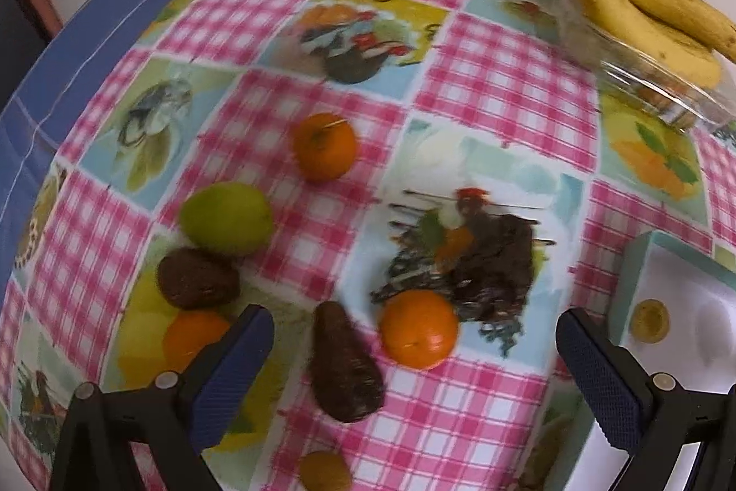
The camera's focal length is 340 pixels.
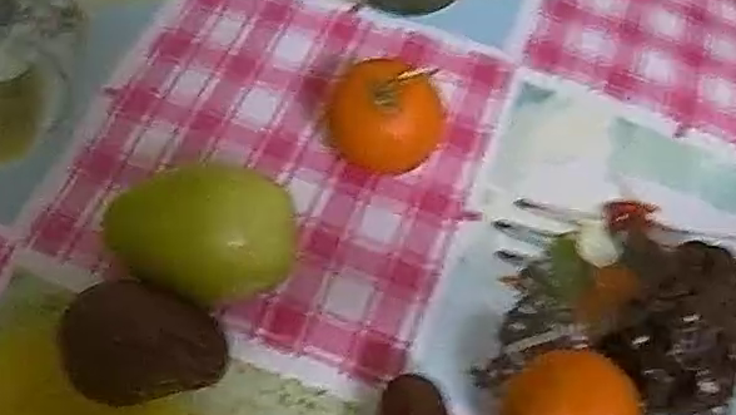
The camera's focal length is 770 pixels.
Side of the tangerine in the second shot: right.
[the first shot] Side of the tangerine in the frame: left.
